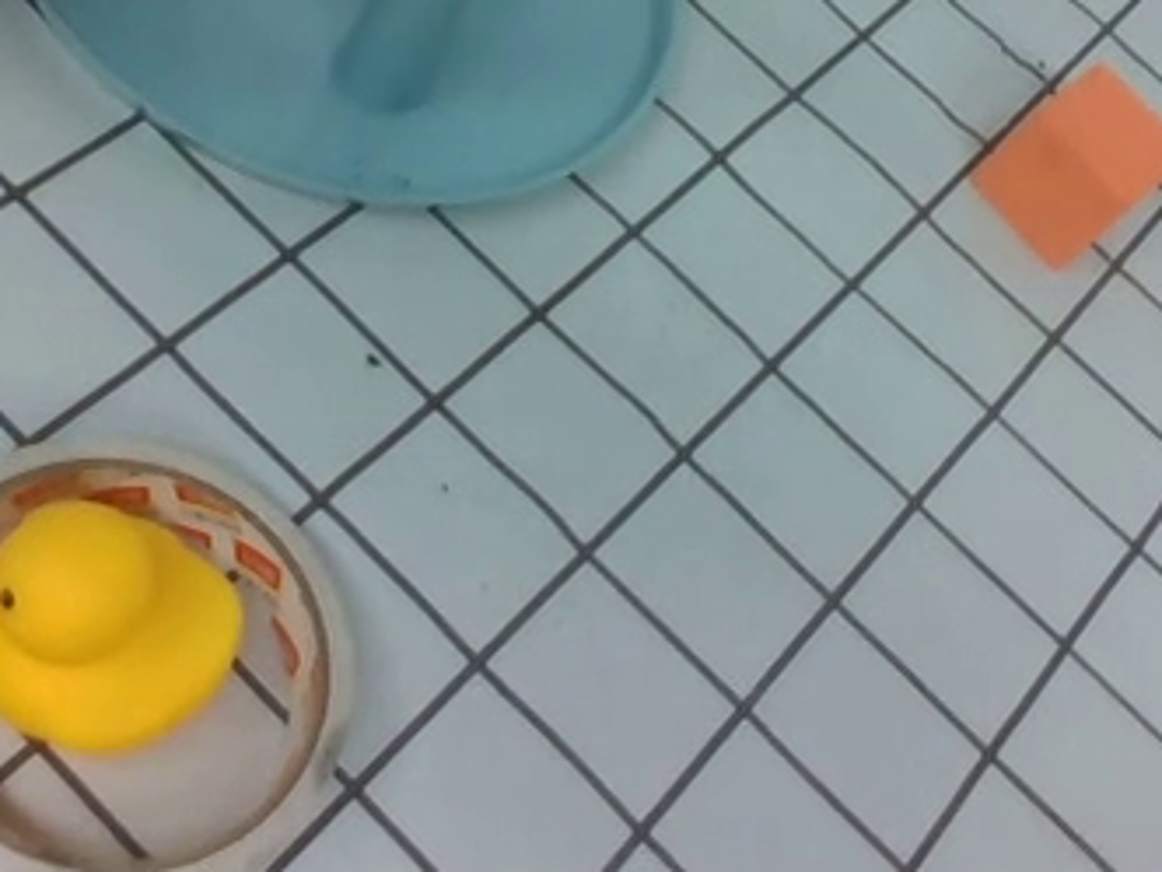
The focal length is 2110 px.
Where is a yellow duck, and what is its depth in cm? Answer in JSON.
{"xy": [96, 625], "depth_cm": 37.5}
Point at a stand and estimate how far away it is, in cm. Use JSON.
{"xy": [495, 75], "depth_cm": 53.4}
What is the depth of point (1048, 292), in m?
0.573
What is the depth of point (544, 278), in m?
0.507
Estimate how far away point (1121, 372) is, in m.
0.566
